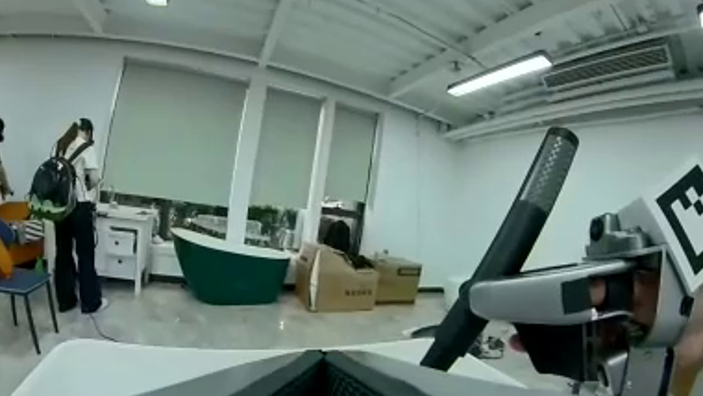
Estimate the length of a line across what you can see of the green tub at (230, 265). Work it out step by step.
Physical size ≈ 102.3 cm
Opposite edges: (178, 262), (281, 284)
Size in the image = √((281 − 178)² + (284 − 262)²) = 105 px
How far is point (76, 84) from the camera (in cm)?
237.7
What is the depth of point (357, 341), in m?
2.218
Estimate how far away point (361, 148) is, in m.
3.671
